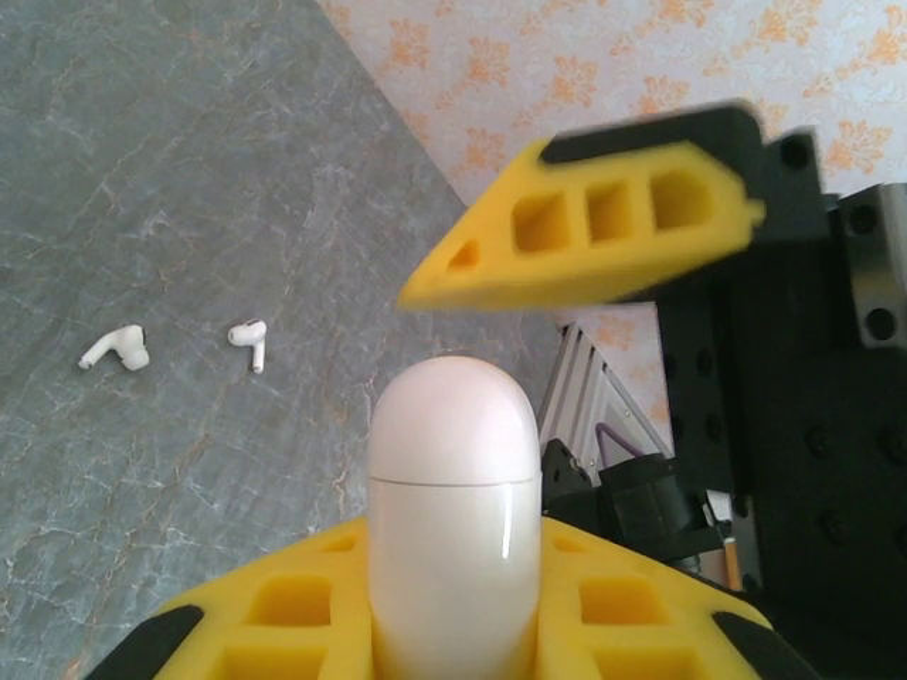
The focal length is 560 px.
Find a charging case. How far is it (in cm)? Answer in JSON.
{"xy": [454, 496], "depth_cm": 5.8}
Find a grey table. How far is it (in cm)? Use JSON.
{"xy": [170, 142], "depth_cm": 36.2}
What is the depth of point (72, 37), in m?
0.338
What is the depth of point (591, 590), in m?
0.069
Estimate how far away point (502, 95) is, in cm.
61.5
